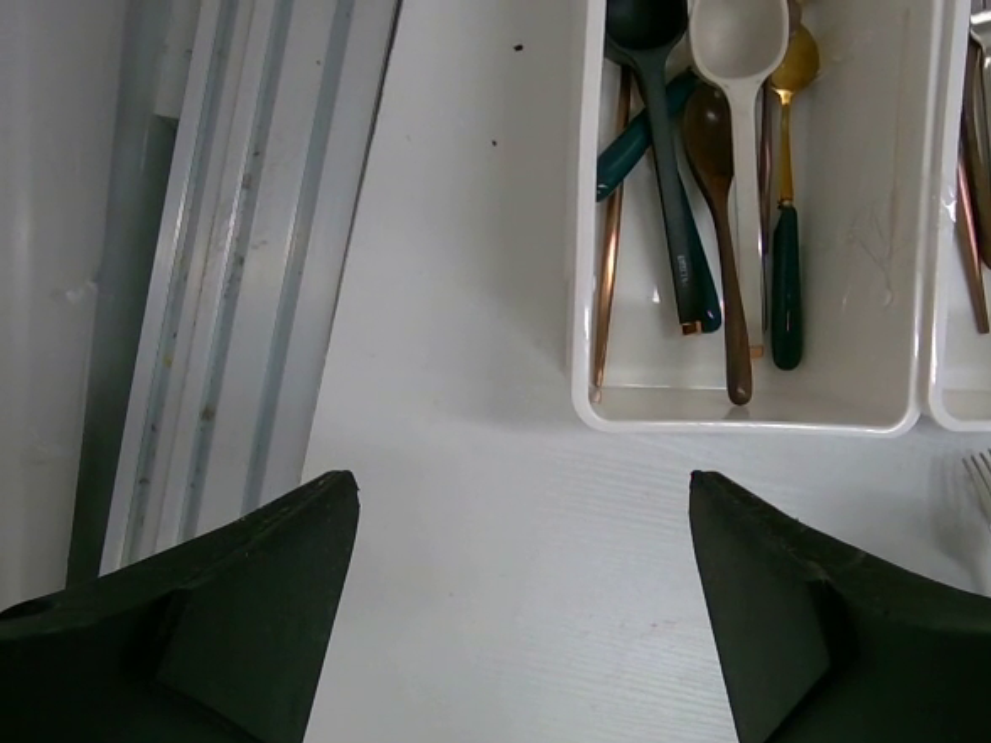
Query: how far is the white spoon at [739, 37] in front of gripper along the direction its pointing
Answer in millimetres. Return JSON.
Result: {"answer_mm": 243}
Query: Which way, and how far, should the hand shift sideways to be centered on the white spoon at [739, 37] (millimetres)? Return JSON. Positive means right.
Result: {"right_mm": 97}
